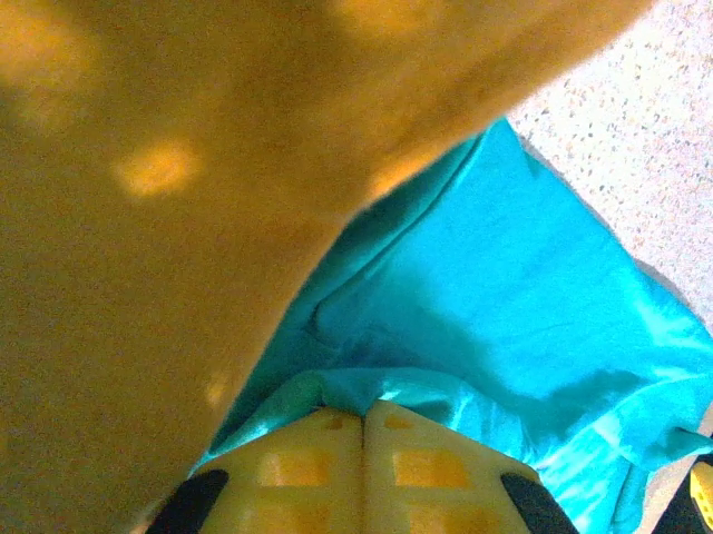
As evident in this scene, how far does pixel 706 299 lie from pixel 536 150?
0.30m

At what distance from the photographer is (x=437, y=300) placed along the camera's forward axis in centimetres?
16.1

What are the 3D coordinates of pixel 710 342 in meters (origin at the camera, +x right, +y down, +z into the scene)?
(0.250, 0.054, 0.303)

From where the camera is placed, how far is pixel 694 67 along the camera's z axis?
203 mm

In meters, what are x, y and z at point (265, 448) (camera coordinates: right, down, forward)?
(-0.015, 0.030, 0.070)

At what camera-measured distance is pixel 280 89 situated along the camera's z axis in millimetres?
103

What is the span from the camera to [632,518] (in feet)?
1.41

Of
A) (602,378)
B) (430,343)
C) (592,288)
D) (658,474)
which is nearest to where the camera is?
(430,343)

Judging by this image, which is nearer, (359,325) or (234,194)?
(234,194)

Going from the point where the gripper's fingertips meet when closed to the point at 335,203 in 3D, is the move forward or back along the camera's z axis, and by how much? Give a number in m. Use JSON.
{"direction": "forward", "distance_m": 0.023}

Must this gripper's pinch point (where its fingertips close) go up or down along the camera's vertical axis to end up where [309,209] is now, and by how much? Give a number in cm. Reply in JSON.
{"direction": "up", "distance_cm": 4.9}

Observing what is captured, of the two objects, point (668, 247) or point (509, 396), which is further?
point (668, 247)

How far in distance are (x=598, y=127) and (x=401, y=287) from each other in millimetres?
111

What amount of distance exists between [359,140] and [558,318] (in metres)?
0.15

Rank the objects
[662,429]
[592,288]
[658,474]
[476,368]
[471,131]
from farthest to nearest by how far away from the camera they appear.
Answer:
1. [658,474]
2. [662,429]
3. [592,288]
4. [476,368]
5. [471,131]

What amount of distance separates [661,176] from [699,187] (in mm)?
56

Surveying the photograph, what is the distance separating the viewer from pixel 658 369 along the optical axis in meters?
0.29

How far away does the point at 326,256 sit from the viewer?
12.7 centimetres

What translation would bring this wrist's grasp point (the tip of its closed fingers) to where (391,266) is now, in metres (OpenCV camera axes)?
(0.010, -0.034, 0.048)

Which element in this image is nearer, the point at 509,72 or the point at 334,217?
the point at 334,217

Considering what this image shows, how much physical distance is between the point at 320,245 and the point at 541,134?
10.0 centimetres

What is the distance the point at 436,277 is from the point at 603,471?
0.32 m

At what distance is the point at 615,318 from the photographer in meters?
0.24

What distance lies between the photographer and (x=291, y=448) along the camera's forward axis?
0.07m

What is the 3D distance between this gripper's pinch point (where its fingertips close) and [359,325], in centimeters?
4.8

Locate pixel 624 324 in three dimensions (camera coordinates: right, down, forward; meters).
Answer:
(0.154, 0.033, 0.247)

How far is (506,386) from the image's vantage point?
202 millimetres
